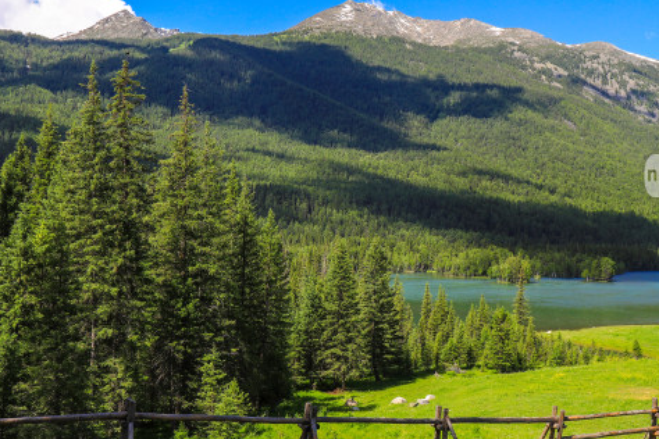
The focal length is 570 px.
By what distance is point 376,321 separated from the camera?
7204 cm

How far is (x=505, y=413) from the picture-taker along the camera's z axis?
1660 inches

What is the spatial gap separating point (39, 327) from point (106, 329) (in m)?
3.67

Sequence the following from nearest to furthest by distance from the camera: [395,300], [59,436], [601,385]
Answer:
[59,436] < [601,385] < [395,300]

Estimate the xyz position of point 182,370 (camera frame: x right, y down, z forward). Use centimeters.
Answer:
(-925, 964, 3928)

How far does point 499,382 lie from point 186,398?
30.0 metres

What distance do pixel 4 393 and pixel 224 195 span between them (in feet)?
62.6

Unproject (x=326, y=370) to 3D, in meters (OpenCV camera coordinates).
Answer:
(-0.08, 17.80, 70.16)

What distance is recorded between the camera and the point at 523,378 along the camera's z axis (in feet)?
181

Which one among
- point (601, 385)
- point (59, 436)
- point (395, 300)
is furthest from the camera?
point (395, 300)

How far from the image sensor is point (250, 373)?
43.3m

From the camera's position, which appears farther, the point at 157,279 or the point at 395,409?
the point at 395,409

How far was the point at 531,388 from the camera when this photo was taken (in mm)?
49240

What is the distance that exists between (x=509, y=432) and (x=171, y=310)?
22809mm

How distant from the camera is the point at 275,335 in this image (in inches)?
2207

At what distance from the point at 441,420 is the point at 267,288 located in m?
40.2

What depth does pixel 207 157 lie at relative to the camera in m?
42.1

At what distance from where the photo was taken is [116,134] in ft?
109

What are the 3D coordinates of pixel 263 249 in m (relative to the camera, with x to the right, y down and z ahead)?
(-5.80, 2.63, 53.81)

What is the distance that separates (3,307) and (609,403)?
37.7 metres

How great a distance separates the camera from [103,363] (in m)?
31.8

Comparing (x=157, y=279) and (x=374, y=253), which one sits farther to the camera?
(x=374, y=253)

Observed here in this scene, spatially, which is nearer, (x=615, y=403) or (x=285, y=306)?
(x=615, y=403)
